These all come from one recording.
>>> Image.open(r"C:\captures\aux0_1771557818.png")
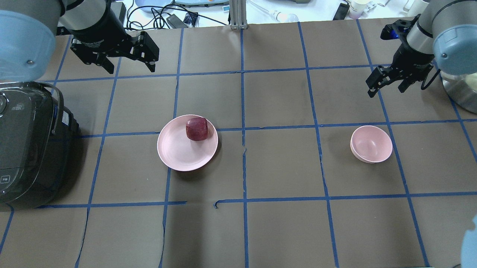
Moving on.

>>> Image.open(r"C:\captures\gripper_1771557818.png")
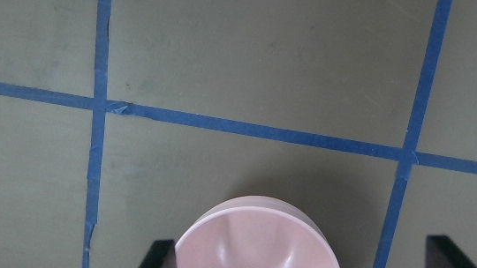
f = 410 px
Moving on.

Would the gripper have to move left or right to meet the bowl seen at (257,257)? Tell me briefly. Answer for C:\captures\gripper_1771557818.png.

Should be left.

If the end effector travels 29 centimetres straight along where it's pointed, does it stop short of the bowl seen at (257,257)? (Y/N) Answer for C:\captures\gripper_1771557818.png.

N.

